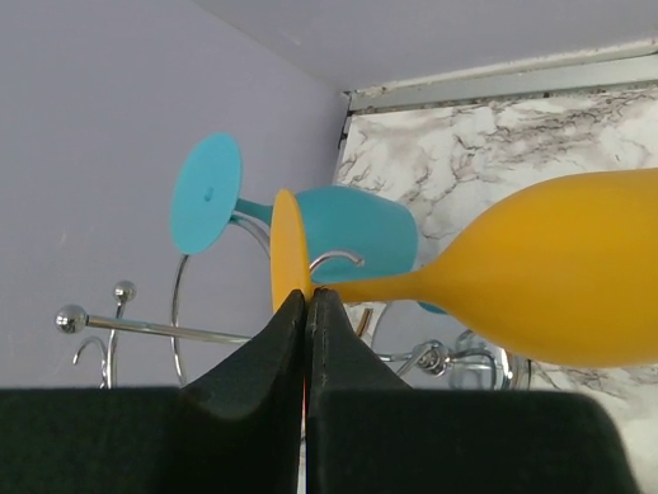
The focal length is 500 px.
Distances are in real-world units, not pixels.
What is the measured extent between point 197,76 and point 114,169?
0.126 m

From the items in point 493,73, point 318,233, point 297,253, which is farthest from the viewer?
point 493,73

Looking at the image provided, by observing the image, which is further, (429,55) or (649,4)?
(429,55)

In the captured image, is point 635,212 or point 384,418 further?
point 635,212

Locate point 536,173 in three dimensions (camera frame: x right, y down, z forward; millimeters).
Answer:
(173, -61, 409)

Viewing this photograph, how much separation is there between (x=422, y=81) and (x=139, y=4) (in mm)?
289

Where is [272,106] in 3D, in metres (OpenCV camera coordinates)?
(-0.064, -0.159, 0.560)

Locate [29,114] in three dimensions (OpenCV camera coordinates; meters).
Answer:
(-0.242, -0.107, 0.400)

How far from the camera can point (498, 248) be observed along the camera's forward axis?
0.506 feet

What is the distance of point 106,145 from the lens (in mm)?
443

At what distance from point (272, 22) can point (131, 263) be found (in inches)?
10.82

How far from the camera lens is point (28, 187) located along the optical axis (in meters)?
0.405

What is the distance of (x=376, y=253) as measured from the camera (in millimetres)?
359

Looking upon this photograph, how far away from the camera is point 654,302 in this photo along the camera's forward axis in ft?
0.485

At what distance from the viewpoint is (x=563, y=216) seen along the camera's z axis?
154 mm

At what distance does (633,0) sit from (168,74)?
1.284 ft

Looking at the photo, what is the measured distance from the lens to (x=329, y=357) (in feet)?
0.300

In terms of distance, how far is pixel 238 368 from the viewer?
0.284ft

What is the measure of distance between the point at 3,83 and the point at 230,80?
8.17 inches

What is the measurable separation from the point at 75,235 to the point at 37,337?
9.0cm

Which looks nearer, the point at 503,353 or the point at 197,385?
the point at 197,385

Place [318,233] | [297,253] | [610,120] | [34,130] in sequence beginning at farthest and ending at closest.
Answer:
[34,130] > [610,120] > [318,233] > [297,253]

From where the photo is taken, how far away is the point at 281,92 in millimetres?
567
